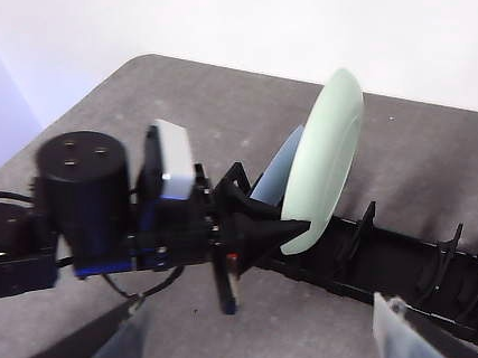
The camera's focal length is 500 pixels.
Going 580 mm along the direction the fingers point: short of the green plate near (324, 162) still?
No
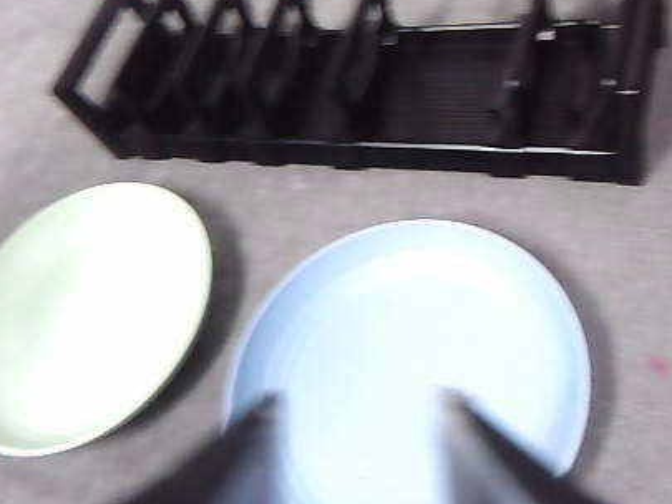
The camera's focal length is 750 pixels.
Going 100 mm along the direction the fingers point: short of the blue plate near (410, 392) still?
Yes
